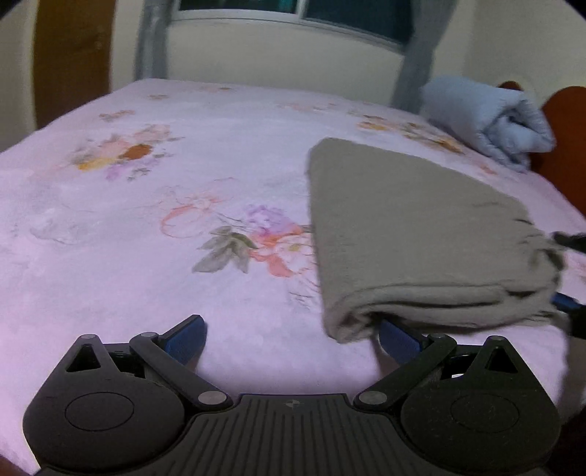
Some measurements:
Which has the larger distance to the camera, the pink floral bedsheet @ (x=127, y=226) or the spot at (x=395, y=52)? spot at (x=395, y=52)
Estimate the camera's range to the spot at (x=212, y=354). (Unit: cm) Leave out the unit. 13.2
Which has more distance from the camera: the spot at (x=394, y=313) or the rolled light-blue blanket @ (x=487, y=116)? rolled light-blue blanket @ (x=487, y=116)
The spot at (x=129, y=88) is how far from the camera, in cm? Leave out the unit. 77.9
Give me the depth of the spot at (x=213, y=360). (Unit: cm) Leave out the unit. 12.9
At what distance from the camera does the spot at (x=142, y=271) appear, in cm? Leave out the unit. 17.1
